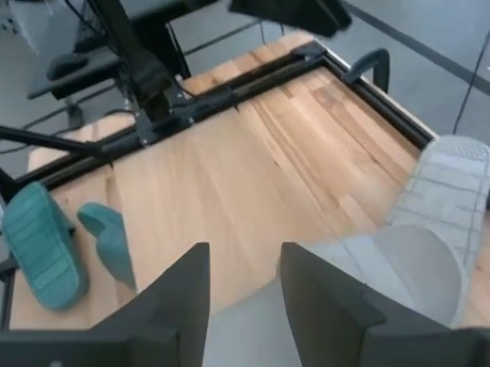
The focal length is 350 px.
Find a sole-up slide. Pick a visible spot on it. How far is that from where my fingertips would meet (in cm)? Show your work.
Where the fingertips would meet: at (250, 253), depth ~ 10.9 cm
Sole-up slide: at (35, 223), depth ~ 60.8 cm
Ahead = object depth - fingertip depth = 60.8 - 10.9 = 49.9 cm
Right of the fingertips ~ -33.1 cm
Down from the fingertips ~ 3.3 cm
Total distance = sqrt(ahead**2 + right**2 + down**2) = sqrt(49.9**2 + (-33.1)**2 + 3.3**2) = 60.0 cm
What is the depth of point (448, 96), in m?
1.738
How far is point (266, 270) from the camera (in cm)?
32.9
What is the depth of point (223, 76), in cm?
83.4
